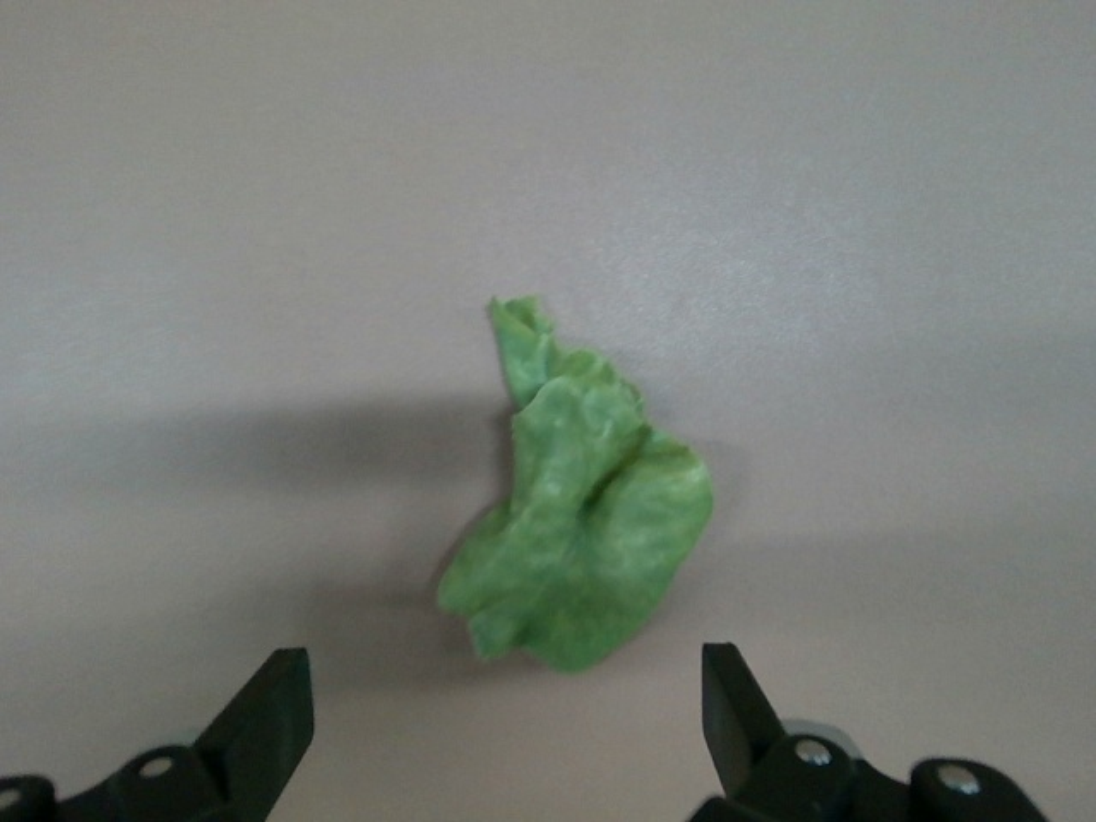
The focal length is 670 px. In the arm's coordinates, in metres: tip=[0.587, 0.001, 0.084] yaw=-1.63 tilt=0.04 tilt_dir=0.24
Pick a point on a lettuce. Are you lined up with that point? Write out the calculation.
Lettuce: pixel (583, 538)
Going straight down, the gripper lands at: (520, 578)
Gap right in the image ≈ 0.021 m
Gap up in the image ≈ 0.012 m
Image right, in the arm's axes = (cos(yaw), sin(yaw)) = (cos(-1.63), sin(-1.63)) = (-0.059, -0.998)
Image up, in the arm's axes = (-sin(yaw), cos(yaw)) = (0.998, -0.059)
Move = gap right * image right + gap up * image up = 0.021 * (-0.059, -0.998) + 0.012 * (0.998, -0.059) = (0.011, -0.022) m
Goal = tip + move = (0.587, 0.001) + (0.011, -0.022) = (0.598, -0.021) m
Length of the move = sqrt(0.011^2 + (-0.022)^2) = 0.025 m
Lined up (within 0.02 m)? 0.025 >= 0.02, so no
